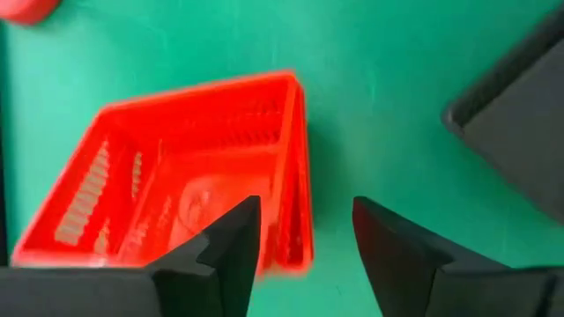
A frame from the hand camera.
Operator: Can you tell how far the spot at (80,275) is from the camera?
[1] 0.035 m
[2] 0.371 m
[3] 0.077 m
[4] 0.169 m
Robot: 1
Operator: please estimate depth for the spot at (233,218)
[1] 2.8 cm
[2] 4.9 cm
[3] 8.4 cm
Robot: 3
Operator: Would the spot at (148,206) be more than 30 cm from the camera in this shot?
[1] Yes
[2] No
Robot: 2
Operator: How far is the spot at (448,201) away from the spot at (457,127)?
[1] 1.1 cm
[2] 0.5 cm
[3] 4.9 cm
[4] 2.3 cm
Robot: 3
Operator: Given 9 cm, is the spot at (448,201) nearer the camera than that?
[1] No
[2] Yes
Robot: 1
